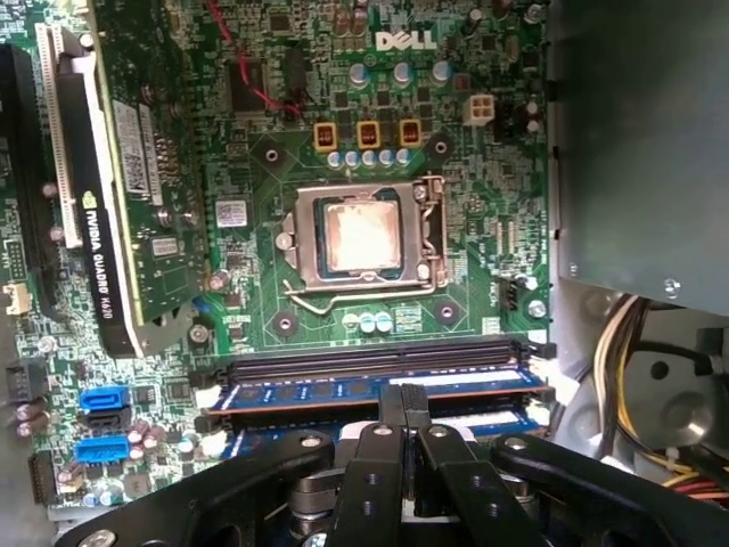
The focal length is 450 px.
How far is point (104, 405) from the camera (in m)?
0.198
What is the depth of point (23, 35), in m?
0.184
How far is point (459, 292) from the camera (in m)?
0.211
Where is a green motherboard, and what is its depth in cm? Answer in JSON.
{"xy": [325, 179], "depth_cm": 19.9}
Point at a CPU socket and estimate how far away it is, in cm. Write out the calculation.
Location: (353, 236)
Endpoints: (276, 238), (443, 233)
Size in the image = √((443 - 276)² + (238 - 233)²) = 167 px
Actual size ≈ 7.5 cm
Depth = focal length · actual size / size in the image = 450 · 7.5 / 167 = 20.2 cm
